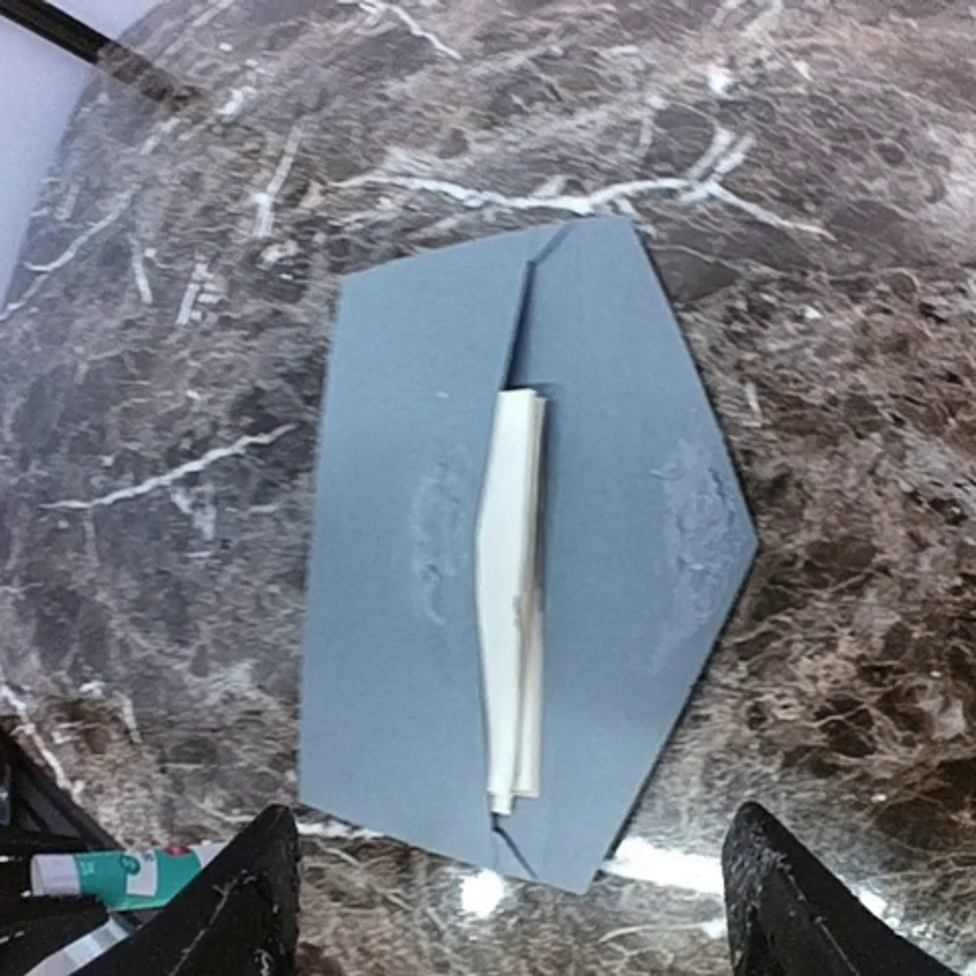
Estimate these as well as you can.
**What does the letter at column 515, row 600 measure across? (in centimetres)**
~2.1 cm.

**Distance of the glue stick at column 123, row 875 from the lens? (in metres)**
~0.200 m.

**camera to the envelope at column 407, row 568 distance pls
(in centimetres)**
~23.6 cm.

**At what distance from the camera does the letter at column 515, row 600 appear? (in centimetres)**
~21.3 cm.

